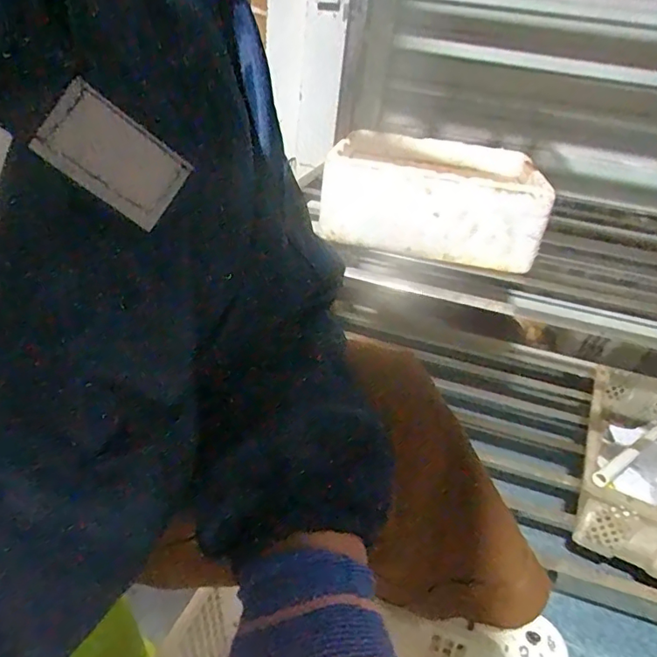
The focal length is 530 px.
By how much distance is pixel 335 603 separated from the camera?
0.765 feet

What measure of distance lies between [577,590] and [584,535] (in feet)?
0.258

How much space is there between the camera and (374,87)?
1201 mm

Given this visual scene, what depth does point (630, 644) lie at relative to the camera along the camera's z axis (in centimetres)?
77.6

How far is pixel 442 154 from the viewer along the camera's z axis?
2.877ft

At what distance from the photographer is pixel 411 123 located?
1.326 m

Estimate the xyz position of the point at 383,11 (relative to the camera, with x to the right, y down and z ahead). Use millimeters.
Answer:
(115, -666, 1121)

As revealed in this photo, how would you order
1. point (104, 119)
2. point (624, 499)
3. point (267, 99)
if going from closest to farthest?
point (104, 119) < point (267, 99) < point (624, 499)

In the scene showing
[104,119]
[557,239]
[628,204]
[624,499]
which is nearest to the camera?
[104,119]

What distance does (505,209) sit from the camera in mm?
653

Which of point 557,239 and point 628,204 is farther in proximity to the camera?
point 628,204

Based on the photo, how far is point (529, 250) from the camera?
0.674 metres

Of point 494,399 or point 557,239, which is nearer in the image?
point 557,239

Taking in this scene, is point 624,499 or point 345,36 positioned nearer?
point 624,499

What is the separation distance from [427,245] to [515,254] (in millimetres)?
114

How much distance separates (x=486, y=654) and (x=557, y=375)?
778 mm

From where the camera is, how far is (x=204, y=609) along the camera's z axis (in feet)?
2.024

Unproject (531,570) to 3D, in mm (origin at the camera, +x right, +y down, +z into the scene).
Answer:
(189, 226, 497)

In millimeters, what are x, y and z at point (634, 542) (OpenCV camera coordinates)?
(439, 307, 764)

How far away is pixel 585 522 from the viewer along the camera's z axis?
31.56 inches

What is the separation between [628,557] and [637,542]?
42 mm

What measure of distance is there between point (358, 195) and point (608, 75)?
3.804 feet

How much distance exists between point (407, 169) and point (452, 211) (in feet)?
0.267
